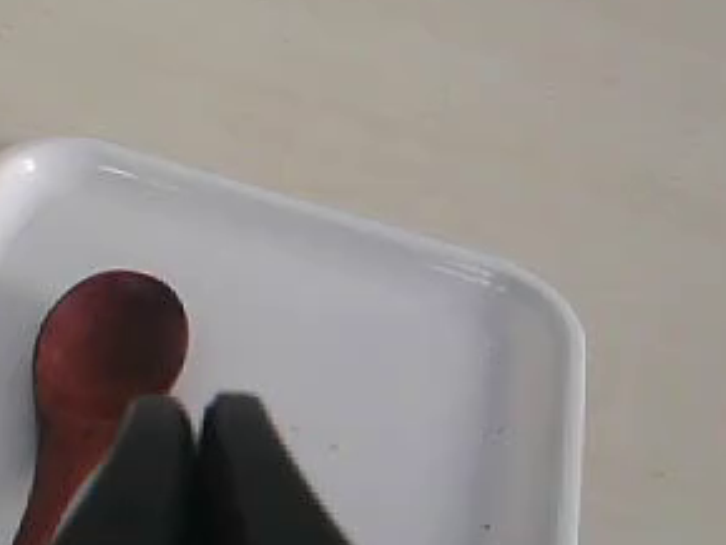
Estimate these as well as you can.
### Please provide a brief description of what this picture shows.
A reddish-brown spoon lies in a white, shallow rectangular dish with rounded corners on a pale surface, with the dark tips of a gripper visible at the bottom.

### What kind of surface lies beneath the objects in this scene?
A pale beige, flat surface.

### The tray at column 420, row 355 is how far from the camera? Use a full sentence.
The camera depth at the tray at column 420, row 355 is 385 millimeters.

### In the actual world, point column 591, row 214 is how far from point column 579, row 342? Use a full sentence.
The real-world distance between point column 591, row 214 and point column 579, row 342 is approximately 82 millimeters.

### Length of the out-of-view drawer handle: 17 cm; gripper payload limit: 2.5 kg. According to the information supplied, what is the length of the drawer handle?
17 cm

### Given the spoon at column 94, row 365 and point column 164, row 192, return the one closer to the camera. Use a full sentence.
Out of the spoon at column 94, row 365 and point column 164, row 192, closest to the camera is the spoon at column 94, row 365.

### Quick check: how far is the tray at column 420, row 355 from the spoon at column 94, row 365? Use a full sentence.
Going straight from the tray at column 420, row 355 to the spoon at column 94, row 365 covers 102 millimeters.

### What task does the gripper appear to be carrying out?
It appears to be picking up or putting down a spoon.

